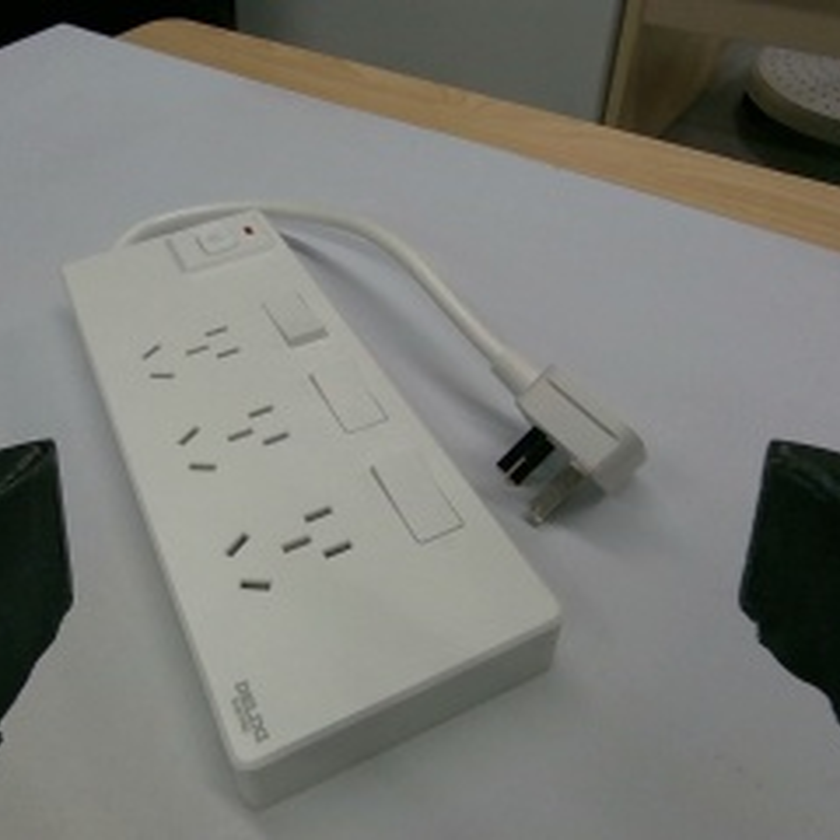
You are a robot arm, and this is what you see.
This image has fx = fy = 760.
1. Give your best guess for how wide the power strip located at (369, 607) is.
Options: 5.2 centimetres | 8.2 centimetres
8.2 centimetres
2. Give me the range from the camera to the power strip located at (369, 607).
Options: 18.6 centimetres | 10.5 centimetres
18.6 centimetres
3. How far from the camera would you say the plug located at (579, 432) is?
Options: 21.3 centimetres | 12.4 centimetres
21.3 centimetres
